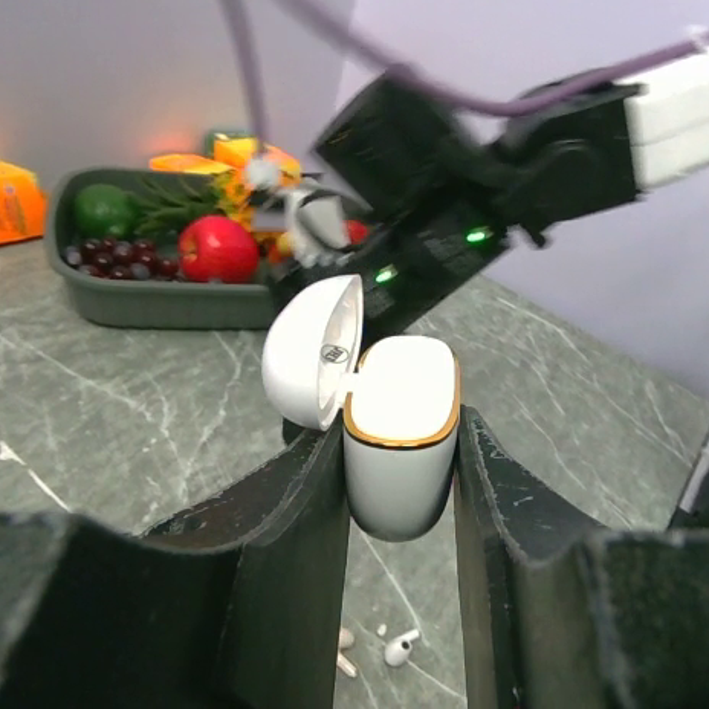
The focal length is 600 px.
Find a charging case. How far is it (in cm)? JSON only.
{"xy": [394, 394], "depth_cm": 12.0}
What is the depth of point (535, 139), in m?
0.298
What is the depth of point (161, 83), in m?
0.736
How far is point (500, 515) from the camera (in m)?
0.081
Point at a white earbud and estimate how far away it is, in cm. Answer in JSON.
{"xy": [398, 648], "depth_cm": 38.4}
